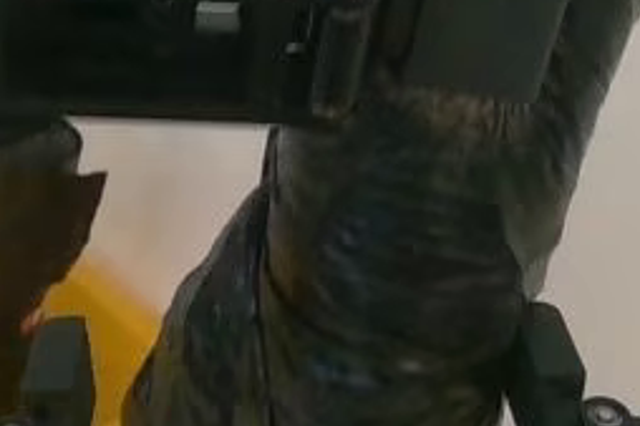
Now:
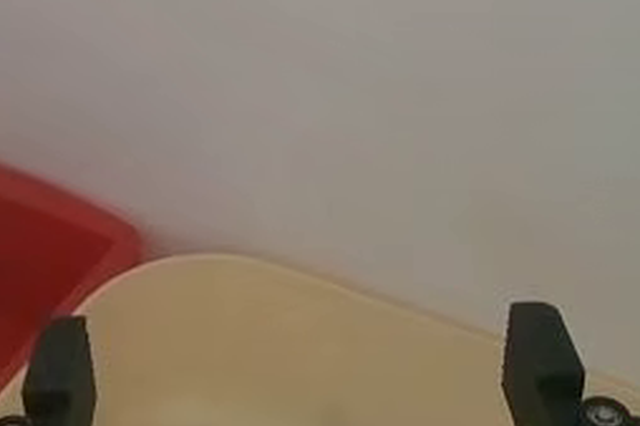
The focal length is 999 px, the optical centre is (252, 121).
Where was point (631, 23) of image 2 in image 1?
out of view
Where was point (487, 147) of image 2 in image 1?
out of view
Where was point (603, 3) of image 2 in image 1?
out of view
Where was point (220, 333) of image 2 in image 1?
out of view
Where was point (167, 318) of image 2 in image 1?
out of view
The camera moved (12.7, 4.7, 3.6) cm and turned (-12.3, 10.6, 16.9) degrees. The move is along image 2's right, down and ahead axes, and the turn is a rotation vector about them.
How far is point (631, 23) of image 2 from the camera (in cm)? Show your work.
Same point in image 1: out of view, so can't triangulate
Depth ~ 28.3 cm
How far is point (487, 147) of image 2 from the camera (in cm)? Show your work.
Same point in image 1: out of view, so can't triangulate
Depth ~ 32.0 cm
